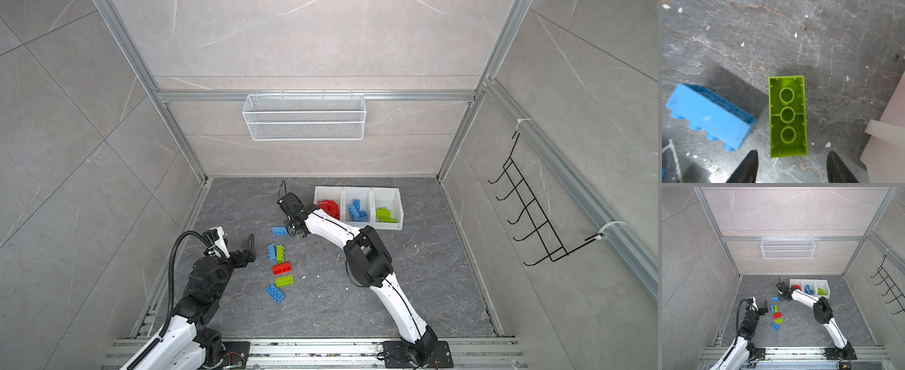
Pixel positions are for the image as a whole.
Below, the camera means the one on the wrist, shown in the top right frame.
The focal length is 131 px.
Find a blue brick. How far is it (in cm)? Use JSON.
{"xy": [709, 114], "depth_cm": 10.0}
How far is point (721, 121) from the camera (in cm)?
10.1
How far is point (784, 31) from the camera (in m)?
0.144
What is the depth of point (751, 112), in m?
0.133
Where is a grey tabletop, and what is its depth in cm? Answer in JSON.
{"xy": [816, 15], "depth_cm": 14.8}
